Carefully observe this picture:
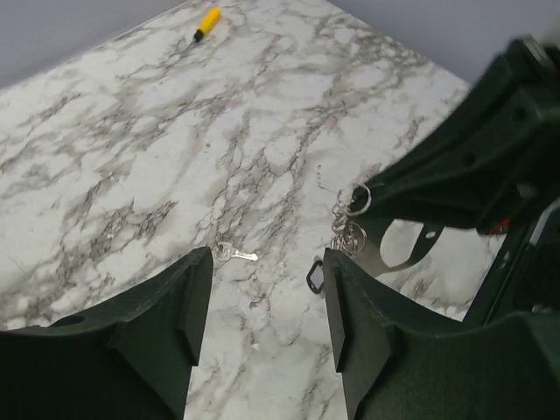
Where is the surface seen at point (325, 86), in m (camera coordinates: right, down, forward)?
(0.074, -0.225, 0.600)

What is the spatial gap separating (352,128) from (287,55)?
0.197 m

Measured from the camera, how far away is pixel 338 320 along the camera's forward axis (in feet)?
0.374

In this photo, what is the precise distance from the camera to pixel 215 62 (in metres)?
0.598

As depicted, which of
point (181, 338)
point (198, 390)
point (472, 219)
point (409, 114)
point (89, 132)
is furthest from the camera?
point (409, 114)

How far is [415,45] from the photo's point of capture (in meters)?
0.695

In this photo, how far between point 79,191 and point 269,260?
0.877ft

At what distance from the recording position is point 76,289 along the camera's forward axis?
0.388m

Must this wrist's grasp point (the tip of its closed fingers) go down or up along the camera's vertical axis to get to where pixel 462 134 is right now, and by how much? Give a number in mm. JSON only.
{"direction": "up", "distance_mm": 64}

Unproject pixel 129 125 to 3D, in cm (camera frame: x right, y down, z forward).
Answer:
(-22.9, -13.3, 51.0)

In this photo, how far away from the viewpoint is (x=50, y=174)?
0.455 metres

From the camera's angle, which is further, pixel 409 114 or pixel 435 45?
pixel 435 45

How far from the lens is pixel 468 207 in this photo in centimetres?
21.4

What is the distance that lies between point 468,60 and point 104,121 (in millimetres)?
657

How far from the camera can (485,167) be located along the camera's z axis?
19.2 centimetres

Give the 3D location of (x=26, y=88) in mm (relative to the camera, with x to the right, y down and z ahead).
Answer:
(-394, -193, 522)

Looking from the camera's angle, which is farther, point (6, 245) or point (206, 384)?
point (6, 245)

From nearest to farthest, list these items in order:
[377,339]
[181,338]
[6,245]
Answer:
[377,339] < [181,338] < [6,245]

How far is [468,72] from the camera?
0.660 m

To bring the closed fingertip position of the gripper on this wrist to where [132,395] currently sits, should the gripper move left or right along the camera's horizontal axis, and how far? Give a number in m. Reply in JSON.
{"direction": "left", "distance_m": 0.025}

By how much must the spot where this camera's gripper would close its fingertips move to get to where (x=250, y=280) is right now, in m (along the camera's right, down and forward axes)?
(-0.032, 0.062, 0.268)

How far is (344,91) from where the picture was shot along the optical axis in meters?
0.600

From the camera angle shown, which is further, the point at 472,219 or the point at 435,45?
the point at 435,45

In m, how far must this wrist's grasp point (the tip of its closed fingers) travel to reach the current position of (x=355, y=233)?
0.122

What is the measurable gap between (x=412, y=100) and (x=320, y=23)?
0.254m

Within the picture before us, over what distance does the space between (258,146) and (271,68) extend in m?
0.180

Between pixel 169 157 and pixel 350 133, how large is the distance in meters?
0.283
